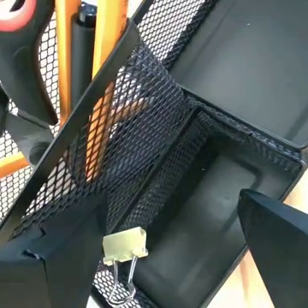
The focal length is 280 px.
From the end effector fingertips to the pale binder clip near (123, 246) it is 2.7 cm.
